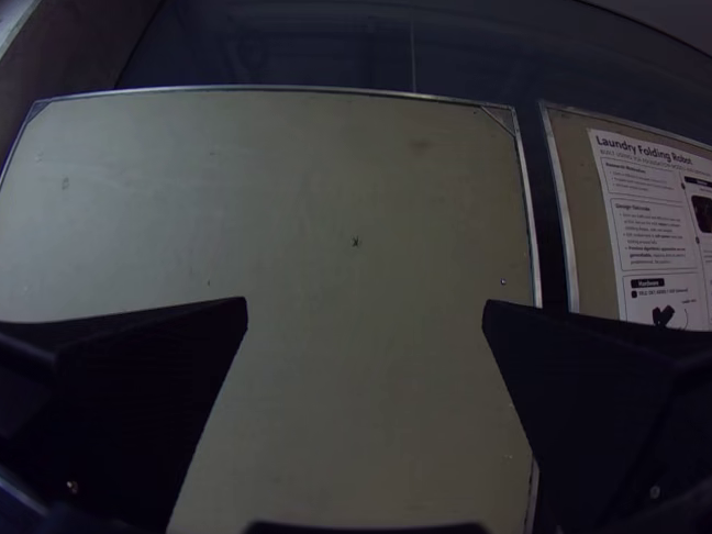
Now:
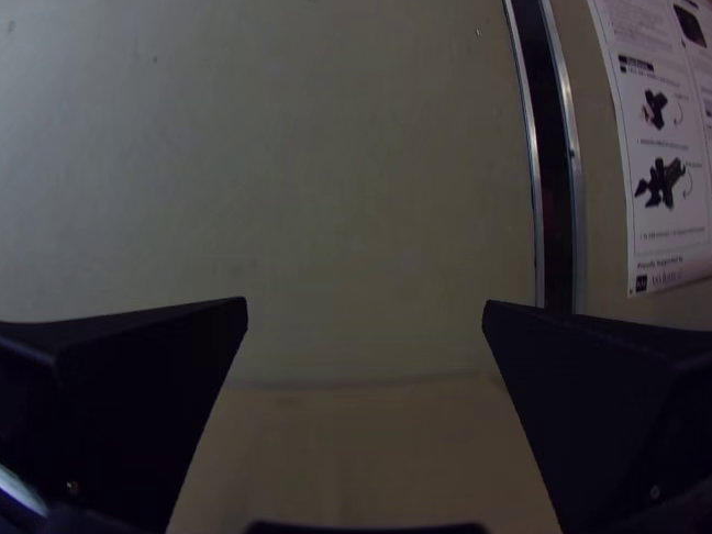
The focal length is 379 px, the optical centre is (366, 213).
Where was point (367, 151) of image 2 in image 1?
[395, 397]
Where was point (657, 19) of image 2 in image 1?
[674, 223]
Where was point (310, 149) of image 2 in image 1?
[346, 393]
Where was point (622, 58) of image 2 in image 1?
[635, 281]
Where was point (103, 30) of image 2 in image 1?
[158, 232]
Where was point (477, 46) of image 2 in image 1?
[500, 295]
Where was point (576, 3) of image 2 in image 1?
[597, 232]
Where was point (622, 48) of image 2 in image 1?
[636, 270]
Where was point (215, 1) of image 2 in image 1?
[265, 232]
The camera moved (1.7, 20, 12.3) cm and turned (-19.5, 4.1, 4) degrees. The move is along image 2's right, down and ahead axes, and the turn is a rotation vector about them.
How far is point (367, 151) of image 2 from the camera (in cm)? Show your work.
In image 1: (395, 397)
Lens distortion: too large to triangulate
Estimated depth ≈ 58.7 cm
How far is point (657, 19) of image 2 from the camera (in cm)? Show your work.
In image 1: (674, 223)
Lens distortion: too large to triangulate
Estimated depth ≈ 65.1 cm
